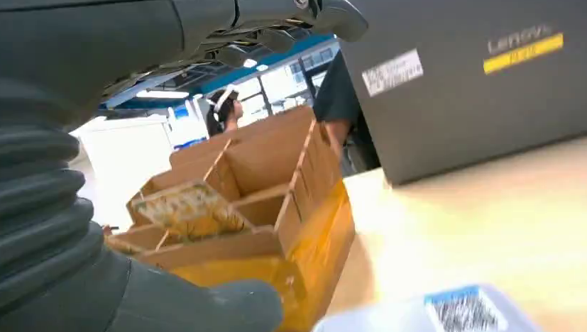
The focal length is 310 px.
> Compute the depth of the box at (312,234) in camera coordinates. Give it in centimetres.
20.9 centimetres
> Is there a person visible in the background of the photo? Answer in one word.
Yes
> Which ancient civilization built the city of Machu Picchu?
The Inca civilization built Machu Picchu.
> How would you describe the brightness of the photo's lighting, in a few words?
Very bright, partly overexposed
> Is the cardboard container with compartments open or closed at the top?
The cardboard container is open at the top.
